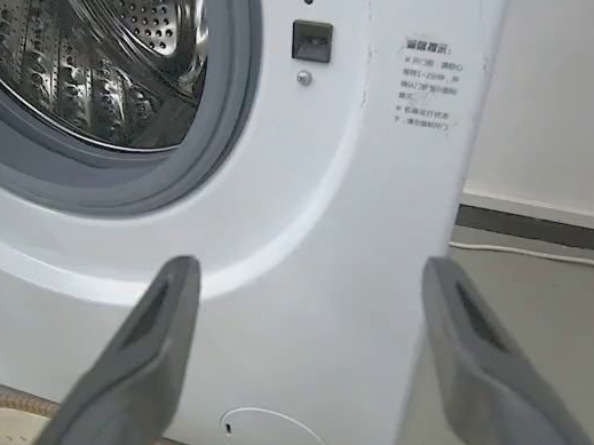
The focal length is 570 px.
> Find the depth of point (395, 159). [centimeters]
32.2
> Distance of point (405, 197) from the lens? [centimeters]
33.4
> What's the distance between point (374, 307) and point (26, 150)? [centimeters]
33.3
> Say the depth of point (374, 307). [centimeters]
39.2
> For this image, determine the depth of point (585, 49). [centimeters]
75.3
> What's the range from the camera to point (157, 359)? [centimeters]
8.2
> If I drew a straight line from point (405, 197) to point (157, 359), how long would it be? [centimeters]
26.8
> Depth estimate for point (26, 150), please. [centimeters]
49.2
